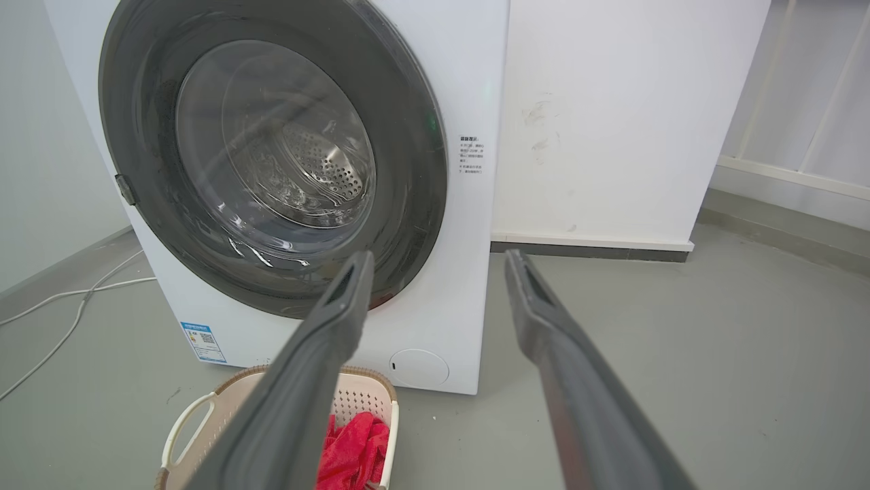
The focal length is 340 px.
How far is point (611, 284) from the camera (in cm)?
100.0
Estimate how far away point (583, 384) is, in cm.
6.8
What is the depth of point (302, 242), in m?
0.564
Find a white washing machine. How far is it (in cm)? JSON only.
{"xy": [294, 114], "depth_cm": 48.1}
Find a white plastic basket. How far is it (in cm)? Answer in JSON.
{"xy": [363, 388], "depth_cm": 57.1}
